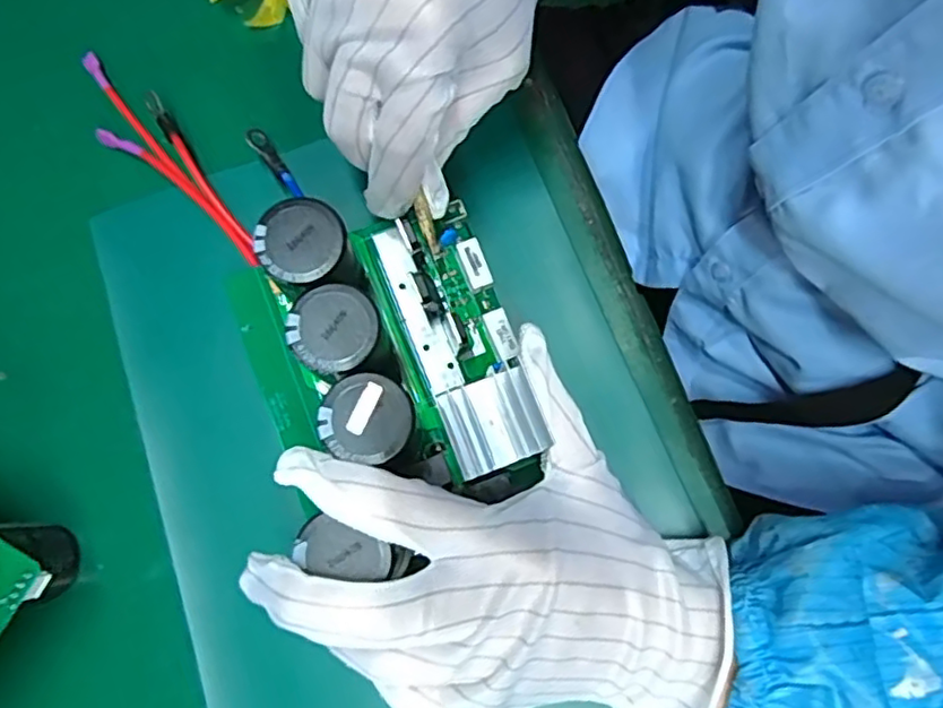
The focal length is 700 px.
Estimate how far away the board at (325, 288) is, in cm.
27.7
